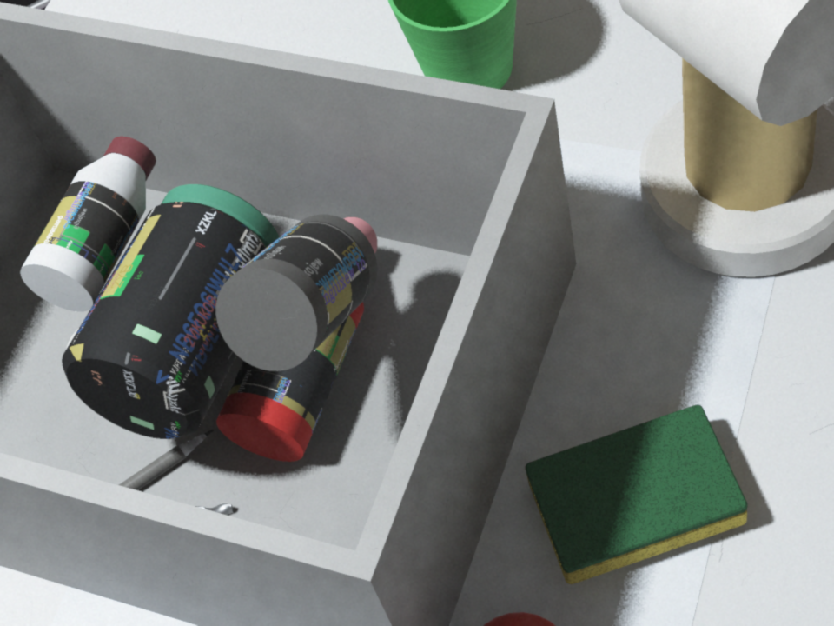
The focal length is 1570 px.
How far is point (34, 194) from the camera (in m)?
1.116
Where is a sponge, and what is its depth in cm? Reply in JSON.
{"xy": [636, 494], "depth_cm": 90.9}
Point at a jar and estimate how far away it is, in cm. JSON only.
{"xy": [166, 315], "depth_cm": 89.2}
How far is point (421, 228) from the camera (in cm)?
103.0
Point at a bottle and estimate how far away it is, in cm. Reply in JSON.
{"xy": [298, 290], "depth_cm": 84.1}
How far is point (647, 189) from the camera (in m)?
1.009
